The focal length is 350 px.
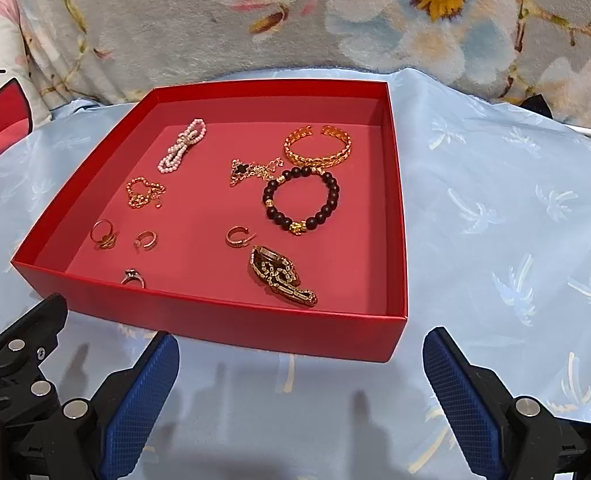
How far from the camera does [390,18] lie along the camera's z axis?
0.328m

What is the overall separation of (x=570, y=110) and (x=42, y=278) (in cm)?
56.6

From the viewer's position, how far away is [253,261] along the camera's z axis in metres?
0.216

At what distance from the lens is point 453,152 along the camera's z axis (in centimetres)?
28.8

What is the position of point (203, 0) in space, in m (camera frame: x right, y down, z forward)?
(-0.112, -0.289, 0.347)

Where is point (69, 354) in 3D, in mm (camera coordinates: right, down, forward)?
(-143, 72, 182)

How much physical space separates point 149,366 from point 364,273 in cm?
15.6

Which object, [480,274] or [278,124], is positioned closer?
[480,274]

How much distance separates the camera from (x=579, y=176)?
0.258 metres

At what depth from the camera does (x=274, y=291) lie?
0.700 ft

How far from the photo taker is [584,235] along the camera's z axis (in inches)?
8.88

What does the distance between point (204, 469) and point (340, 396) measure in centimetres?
7.8

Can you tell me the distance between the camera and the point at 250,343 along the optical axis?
18.3 centimetres

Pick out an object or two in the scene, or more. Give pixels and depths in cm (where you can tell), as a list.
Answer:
- gold cuff [318, 145]: 31.2 cm
- dark bead bracelet [302, 201]
- black-and-gold brooch [282, 277]: 21.0 cm
- shallow red box [242, 325]: 16.6 cm
- pearl bow [179, 149]: 31.5 cm

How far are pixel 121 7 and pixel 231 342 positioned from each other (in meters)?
0.450

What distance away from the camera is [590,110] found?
31.7cm

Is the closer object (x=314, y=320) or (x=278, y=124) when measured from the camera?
(x=314, y=320)

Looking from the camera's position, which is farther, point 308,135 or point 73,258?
point 308,135
